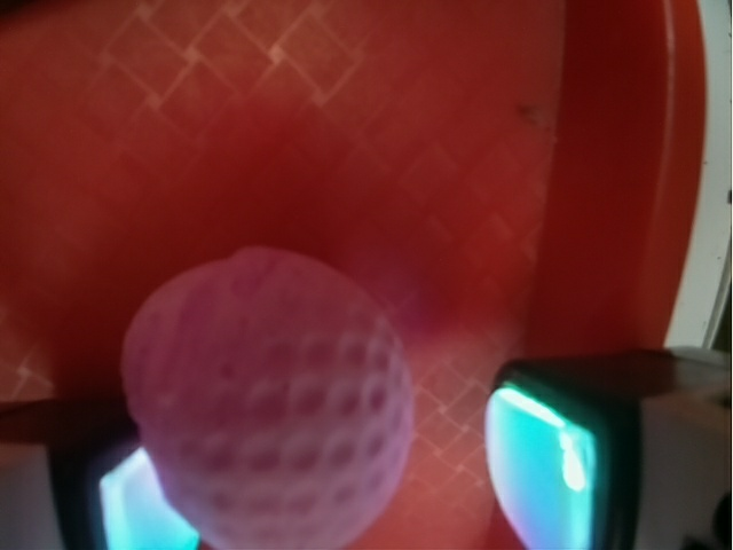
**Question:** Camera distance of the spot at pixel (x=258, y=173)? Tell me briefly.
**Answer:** The spot at pixel (x=258, y=173) lies at roughly 68 millimeters from the camera.

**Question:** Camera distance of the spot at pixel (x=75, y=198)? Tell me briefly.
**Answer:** The spot at pixel (x=75, y=198) lies at roughly 63 millimeters from the camera.

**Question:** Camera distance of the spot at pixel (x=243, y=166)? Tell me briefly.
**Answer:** The spot at pixel (x=243, y=166) lies at roughly 68 millimeters from the camera.

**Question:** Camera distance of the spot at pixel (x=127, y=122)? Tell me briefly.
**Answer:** The spot at pixel (x=127, y=122) lies at roughly 62 millimeters from the camera.

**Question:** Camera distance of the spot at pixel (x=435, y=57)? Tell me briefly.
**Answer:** The spot at pixel (x=435, y=57) lies at roughly 69 millimeters from the camera.

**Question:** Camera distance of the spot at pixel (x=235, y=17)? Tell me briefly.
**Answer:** The spot at pixel (x=235, y=17) lies at roughly 61 millimeters from the camera.

